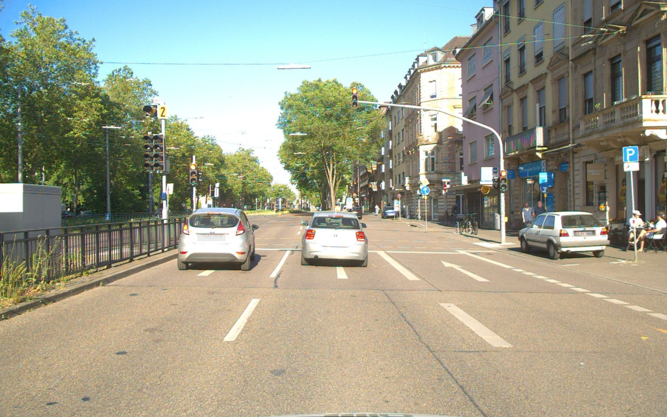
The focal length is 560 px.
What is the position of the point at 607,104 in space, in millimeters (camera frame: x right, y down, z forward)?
(10649, -3801, 22282)

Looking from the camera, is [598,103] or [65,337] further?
[598,103]

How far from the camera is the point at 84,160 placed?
190 ft

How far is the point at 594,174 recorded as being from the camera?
74.2 ft

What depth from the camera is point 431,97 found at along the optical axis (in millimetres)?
64159

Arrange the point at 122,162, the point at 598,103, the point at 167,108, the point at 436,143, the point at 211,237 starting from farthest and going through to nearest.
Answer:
1. the point at 122,162
2. the point at 436,143
3. the point at 598,103
4. the point at 167,108
5. the point at 211,237

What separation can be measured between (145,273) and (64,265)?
7.88 feet

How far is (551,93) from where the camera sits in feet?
91.5

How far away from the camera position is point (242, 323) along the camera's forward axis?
24.3 feet

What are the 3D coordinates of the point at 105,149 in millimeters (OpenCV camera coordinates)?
(-28787, -6506, 69240)

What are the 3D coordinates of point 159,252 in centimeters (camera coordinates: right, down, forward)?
(-530, 134, 1662)

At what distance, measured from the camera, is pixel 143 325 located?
7137 millimetres

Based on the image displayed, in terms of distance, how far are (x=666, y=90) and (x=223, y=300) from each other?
16.6m

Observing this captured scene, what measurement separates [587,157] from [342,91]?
51.6 m

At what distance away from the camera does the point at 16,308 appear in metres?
7.64

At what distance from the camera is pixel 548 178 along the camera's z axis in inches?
1086

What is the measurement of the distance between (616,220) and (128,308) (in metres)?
19.6

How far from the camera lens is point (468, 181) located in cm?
4357

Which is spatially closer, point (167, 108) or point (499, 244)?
point (167, 108)

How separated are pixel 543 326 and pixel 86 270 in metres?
8.44

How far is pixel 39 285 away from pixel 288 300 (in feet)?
12.9

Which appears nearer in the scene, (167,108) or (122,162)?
(167,108)

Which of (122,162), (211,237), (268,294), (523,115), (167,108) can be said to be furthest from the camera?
(122,162)
